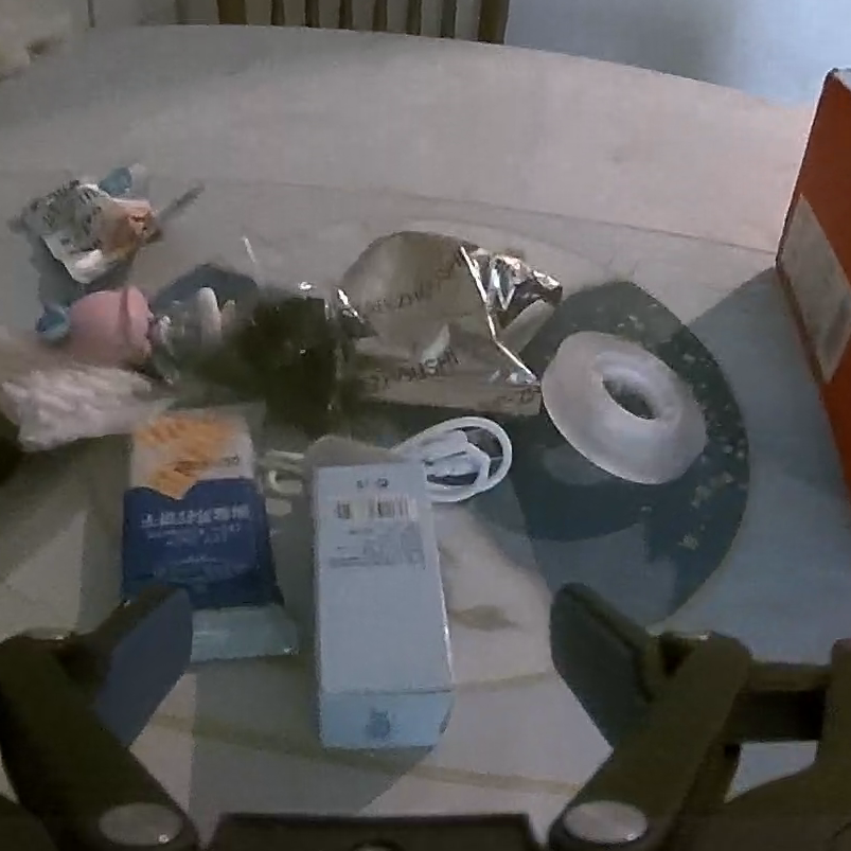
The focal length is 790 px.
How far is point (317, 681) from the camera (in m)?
0.17
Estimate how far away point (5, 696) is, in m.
0.07
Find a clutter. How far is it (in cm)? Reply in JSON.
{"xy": [384, 642], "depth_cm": 17.0}
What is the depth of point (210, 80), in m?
0.53
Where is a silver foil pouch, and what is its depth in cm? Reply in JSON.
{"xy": [437, 303], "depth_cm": 27.5}
